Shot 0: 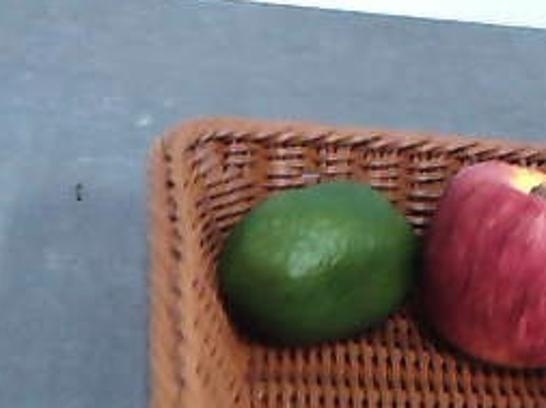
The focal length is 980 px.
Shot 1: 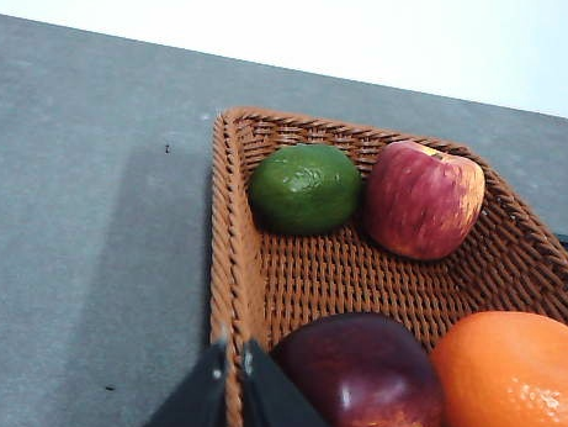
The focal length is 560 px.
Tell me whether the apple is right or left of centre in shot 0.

right

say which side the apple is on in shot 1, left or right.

right

